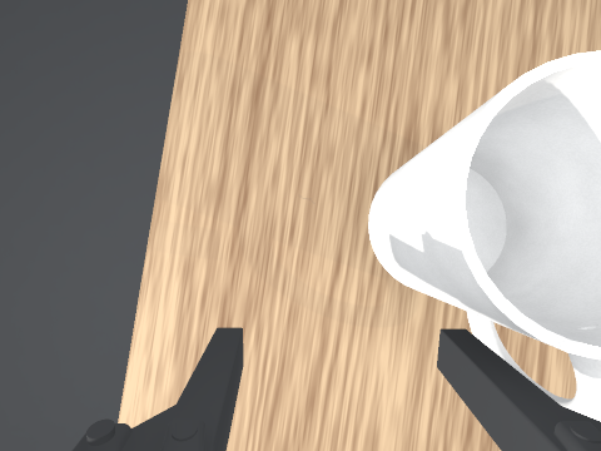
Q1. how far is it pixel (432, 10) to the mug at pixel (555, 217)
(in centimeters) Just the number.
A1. 12.9

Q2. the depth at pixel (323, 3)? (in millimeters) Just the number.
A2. 191

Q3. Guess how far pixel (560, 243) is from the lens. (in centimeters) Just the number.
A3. 14.3

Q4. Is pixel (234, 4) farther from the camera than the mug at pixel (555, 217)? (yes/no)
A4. yes

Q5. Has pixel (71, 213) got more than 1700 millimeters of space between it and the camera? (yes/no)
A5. no

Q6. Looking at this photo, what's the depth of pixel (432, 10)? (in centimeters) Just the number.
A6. 19.1

